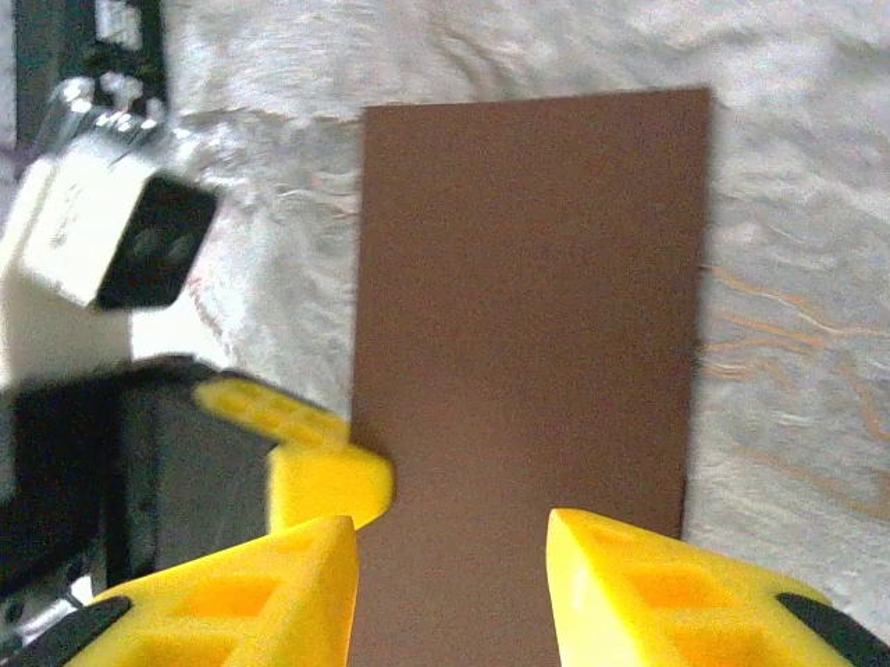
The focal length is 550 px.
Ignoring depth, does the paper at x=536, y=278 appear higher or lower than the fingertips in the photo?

higher

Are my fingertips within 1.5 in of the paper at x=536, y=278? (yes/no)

no

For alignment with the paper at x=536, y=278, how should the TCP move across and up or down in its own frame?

1.0 in to the right, then 0.8 in up

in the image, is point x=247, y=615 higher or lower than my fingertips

lower

